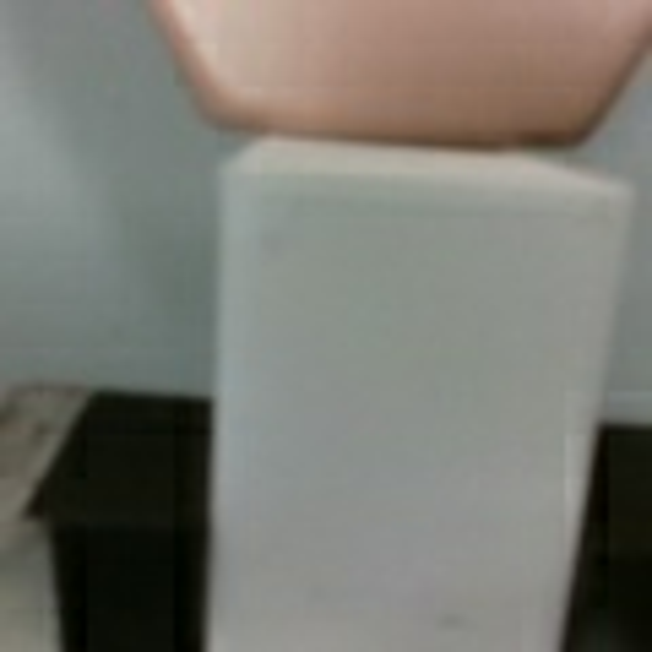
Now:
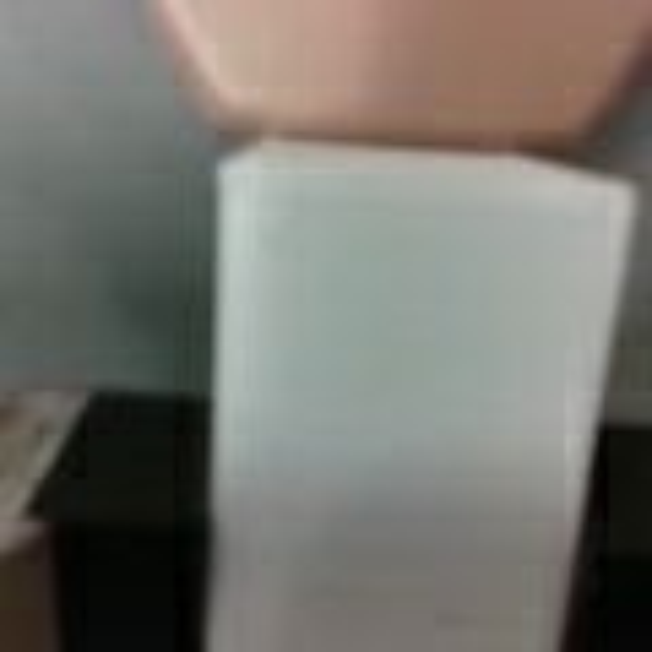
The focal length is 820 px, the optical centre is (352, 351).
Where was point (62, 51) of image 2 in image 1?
out of view
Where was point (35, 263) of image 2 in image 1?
out of view
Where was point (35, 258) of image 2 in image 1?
out of view
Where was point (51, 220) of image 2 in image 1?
out of view
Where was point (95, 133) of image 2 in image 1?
out of view
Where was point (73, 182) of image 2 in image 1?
out of view
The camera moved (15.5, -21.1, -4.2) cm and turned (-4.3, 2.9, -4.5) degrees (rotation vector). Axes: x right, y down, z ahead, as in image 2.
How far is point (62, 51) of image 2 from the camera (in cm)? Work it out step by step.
Match in image 1: out of view, so can't triangulate
Depth ≈ 9.4 cm
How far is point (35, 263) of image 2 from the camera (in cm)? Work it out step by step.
Match in image 1: out of view, so can't triangulate
Depth ≈ 9.8 cm
